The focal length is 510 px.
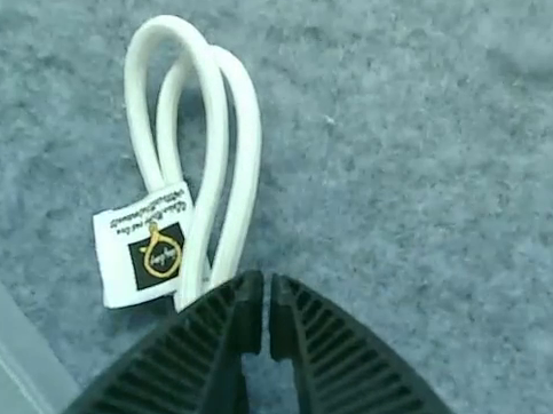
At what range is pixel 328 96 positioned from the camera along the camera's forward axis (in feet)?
0.498

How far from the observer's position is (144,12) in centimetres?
15.8

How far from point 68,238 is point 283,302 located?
6.7 cm

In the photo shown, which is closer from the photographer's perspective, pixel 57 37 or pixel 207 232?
pixel 207 232

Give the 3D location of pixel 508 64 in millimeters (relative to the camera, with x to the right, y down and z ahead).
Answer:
(70, -43, 153)

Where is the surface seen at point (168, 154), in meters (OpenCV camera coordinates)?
(-0.030, -0.014, 0.144)

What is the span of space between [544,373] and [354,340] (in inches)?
2.69

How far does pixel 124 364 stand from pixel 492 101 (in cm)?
12.3

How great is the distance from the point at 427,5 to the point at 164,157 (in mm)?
93

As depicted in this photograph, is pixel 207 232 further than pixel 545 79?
No

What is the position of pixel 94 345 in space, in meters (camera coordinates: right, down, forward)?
(-0.048, 0.036, 0.140)

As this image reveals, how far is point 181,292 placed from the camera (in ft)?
0.425

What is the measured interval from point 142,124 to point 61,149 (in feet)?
0.082

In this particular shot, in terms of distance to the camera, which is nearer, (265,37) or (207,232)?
(207,232)

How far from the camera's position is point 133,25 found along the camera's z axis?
0.157 m

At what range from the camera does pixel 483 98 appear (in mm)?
151

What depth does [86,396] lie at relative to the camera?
0.087 meters

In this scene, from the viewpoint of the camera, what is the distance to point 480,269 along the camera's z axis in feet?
0.465

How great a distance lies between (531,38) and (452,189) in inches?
2.16

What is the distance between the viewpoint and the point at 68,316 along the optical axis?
142mm

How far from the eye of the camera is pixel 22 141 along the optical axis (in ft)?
0.495
